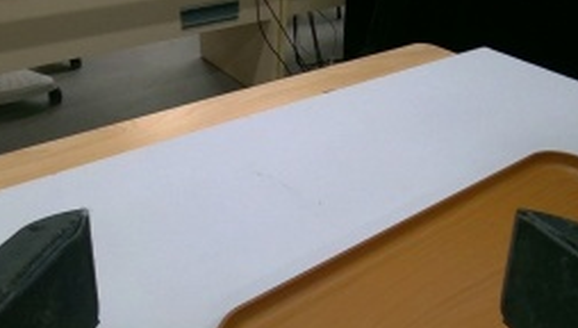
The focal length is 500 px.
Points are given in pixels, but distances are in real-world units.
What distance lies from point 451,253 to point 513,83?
1.164 feet

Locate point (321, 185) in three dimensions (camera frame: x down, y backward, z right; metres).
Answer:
(0.019, -0.421, 0.027)

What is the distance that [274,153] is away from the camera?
1.507 ft

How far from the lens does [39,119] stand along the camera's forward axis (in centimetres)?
160.2

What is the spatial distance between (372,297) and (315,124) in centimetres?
23.5

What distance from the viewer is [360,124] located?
0.52m

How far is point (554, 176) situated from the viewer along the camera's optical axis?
448 mm

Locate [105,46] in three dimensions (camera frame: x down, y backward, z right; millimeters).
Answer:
(-329, -1379, -516)

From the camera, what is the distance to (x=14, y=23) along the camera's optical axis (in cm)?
120.6

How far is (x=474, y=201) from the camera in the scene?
40.9 cm

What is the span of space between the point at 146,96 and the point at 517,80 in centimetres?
139.8

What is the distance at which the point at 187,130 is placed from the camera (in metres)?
0.51

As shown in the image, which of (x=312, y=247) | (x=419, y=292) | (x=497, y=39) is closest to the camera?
(x=419, y=292)

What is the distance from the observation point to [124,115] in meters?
1.66

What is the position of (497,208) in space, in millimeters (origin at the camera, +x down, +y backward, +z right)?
(36, -404, 164)

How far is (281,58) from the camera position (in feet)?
5.70

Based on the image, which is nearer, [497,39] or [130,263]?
[130,263]

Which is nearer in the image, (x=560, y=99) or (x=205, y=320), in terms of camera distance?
(x=205, y=320)

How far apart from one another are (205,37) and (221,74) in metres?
0.20

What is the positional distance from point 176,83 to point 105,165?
1518mm

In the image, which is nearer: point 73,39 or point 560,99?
point 560,99

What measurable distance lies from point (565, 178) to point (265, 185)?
26.0 centimetres

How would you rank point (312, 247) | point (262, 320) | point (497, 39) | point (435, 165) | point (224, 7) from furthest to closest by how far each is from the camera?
point (224, 7)
point (497, 39)
point (435, 165)
point (312, 247)
point (262, 320)
